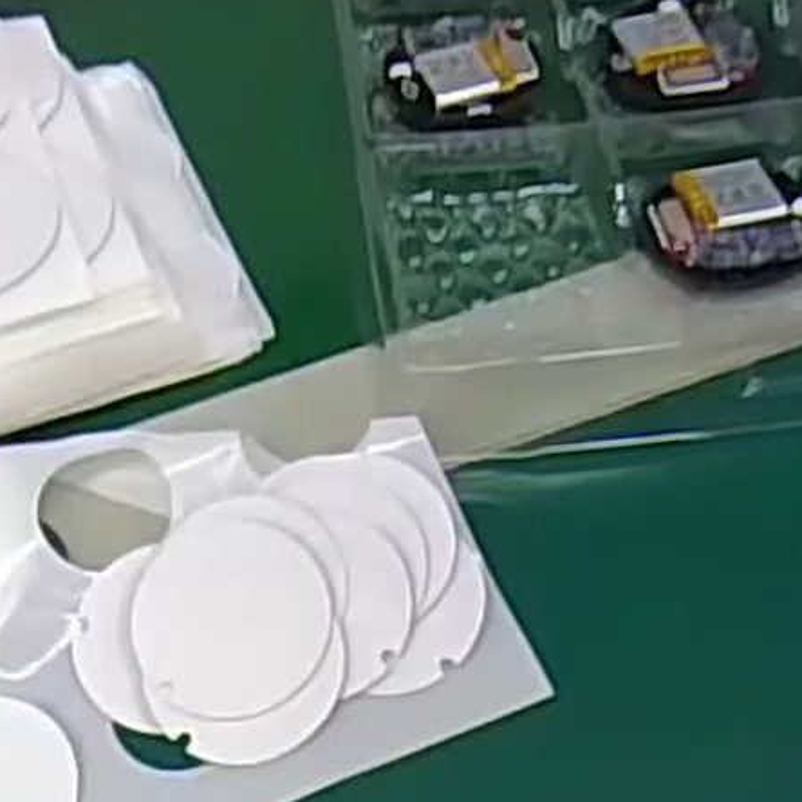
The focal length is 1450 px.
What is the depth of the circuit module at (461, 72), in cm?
39.0
